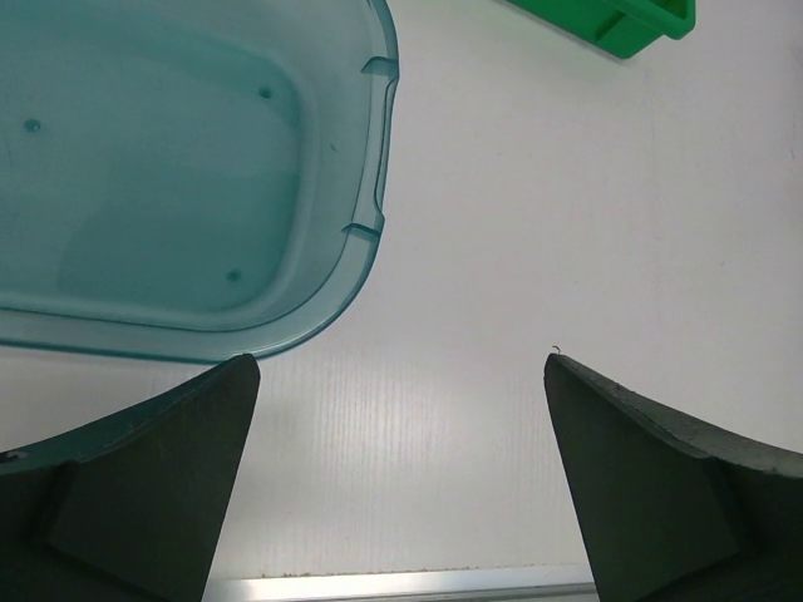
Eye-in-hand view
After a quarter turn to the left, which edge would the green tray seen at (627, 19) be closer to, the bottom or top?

top

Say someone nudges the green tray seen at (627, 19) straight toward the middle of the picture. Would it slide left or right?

left

